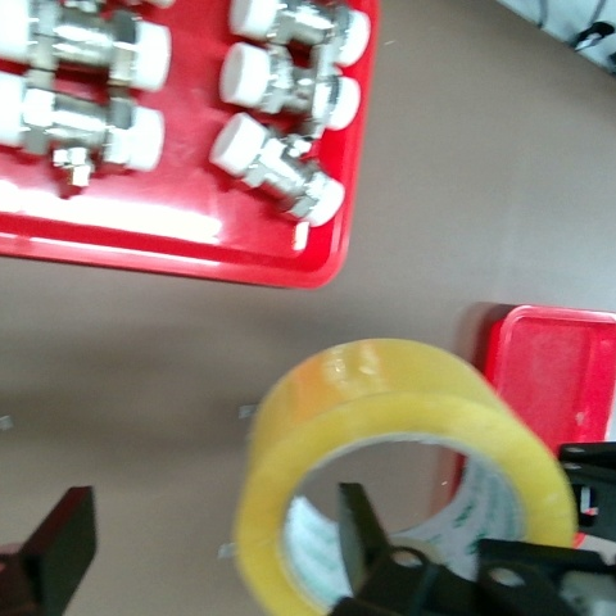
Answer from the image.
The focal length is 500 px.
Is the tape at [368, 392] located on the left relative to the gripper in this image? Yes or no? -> no
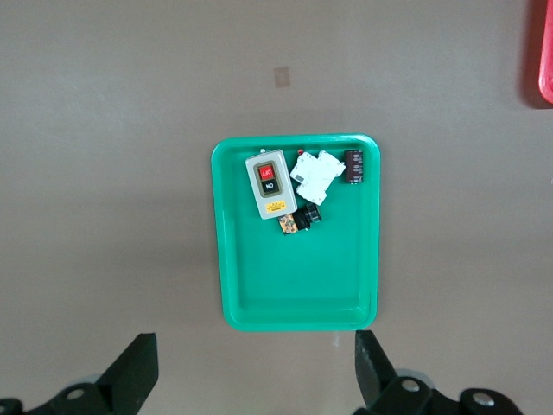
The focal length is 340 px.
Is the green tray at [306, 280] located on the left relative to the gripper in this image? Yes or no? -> no
